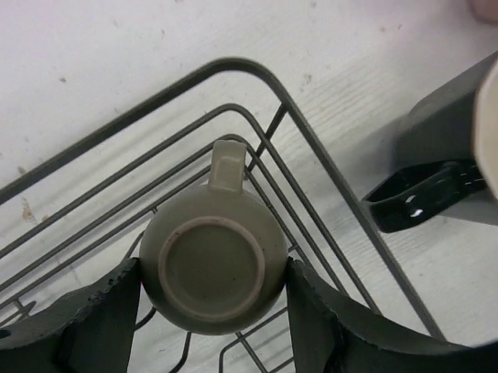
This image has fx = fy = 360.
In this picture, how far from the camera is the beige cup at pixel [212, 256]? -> Looks like 13.3 cm.
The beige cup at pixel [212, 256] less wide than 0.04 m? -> no
